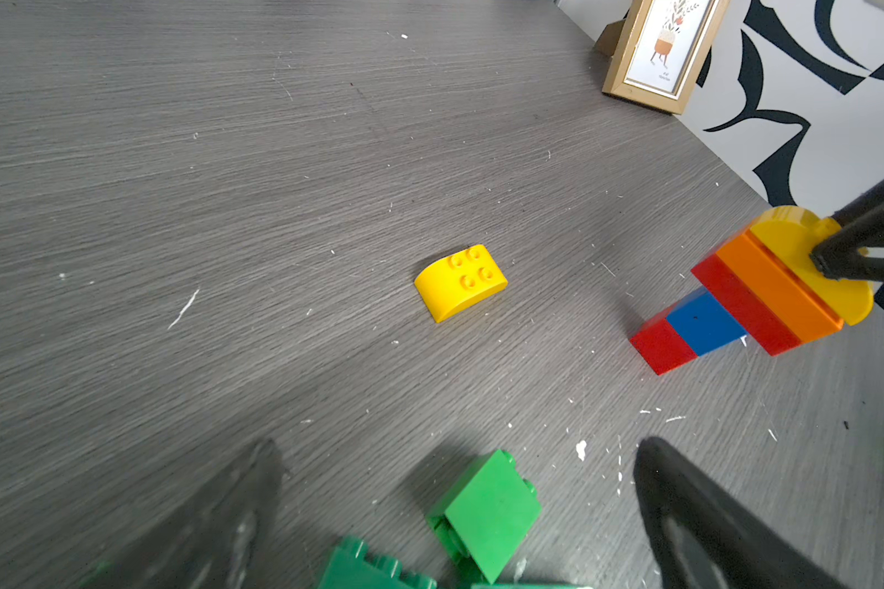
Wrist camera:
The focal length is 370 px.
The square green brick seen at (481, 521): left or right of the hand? Right.
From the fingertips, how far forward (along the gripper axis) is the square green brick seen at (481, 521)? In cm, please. 3.2 centimeters.
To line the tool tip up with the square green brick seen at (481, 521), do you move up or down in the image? Down.
